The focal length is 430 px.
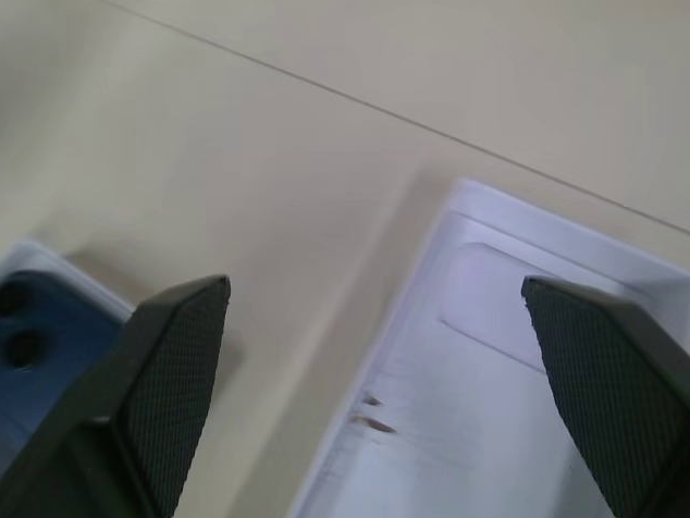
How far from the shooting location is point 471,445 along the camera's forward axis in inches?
6.00

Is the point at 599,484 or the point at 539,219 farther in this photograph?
the point at 539,219

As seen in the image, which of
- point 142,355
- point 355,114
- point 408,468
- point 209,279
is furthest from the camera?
point 355,114

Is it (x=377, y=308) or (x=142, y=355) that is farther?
(x=377, y=308)

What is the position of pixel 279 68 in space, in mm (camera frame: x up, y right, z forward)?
(103, -35, 230)

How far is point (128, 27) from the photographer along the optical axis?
0.814 feet

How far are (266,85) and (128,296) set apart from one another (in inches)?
4.99

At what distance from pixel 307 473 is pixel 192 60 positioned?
0.216 meters

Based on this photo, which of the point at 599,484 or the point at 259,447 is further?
the point at 259,447

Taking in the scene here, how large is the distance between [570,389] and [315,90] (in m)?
0.189

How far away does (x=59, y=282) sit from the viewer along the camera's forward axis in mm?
171

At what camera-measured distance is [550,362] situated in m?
0.091

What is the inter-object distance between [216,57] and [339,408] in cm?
19.6

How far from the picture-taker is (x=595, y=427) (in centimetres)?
7.4

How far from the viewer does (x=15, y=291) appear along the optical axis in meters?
0.167

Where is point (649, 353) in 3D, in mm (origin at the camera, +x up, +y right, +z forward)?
(-14, 46, 64)

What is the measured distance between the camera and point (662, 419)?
2.36 inches

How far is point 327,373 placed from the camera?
16.4 cm

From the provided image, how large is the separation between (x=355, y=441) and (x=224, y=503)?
4.9cm

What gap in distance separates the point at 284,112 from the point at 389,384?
14.2 cm

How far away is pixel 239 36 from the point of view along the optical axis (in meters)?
0.241

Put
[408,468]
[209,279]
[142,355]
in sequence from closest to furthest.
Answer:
[142,355] → [209,279] → [408,468]

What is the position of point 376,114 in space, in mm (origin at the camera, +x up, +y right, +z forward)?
(72, 16, 215)
